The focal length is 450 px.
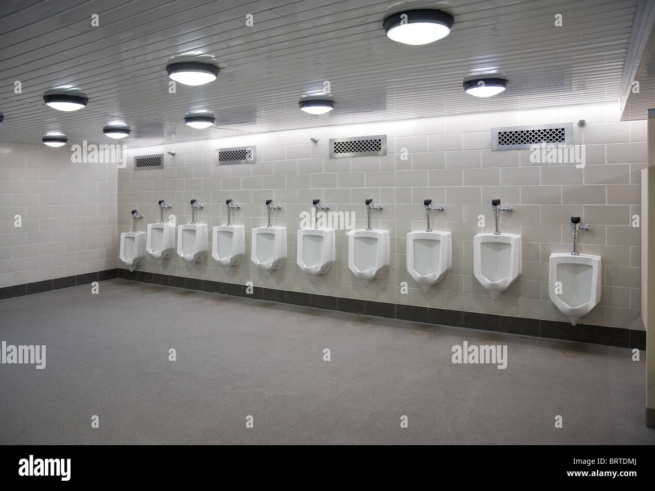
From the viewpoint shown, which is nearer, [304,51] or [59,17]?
[59,17]

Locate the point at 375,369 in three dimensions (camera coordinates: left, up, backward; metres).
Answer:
(-0.39, -1.01, -3.68)

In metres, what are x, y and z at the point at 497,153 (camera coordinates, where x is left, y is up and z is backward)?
(-1.73, 0.93, -4.61)

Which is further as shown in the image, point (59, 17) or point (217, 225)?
point (217, 225)

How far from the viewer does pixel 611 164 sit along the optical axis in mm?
4125

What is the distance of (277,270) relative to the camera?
6039 millimetres

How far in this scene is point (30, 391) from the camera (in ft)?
10.8

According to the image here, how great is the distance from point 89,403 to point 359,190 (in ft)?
11.5

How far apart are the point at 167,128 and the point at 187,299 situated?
2.31 metres

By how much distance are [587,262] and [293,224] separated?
3.33 metres

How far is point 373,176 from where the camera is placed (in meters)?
5.29

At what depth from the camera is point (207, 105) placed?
14.4 feet

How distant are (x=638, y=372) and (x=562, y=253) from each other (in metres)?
1.20

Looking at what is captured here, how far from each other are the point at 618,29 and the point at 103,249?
765cm

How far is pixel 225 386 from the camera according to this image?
3.35 m

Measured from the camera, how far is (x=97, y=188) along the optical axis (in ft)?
24.9

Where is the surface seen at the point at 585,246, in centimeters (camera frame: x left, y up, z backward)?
(-242, -1, -424)

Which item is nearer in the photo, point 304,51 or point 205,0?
point 205,0

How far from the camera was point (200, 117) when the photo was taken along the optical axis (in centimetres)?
496

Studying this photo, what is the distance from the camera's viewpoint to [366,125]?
5332mm

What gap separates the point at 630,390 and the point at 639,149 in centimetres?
214

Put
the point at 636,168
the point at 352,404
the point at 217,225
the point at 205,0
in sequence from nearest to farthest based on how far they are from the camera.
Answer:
the point at 205,0 < the point at 352,404 < the point at 636,168 < the point at 217,225
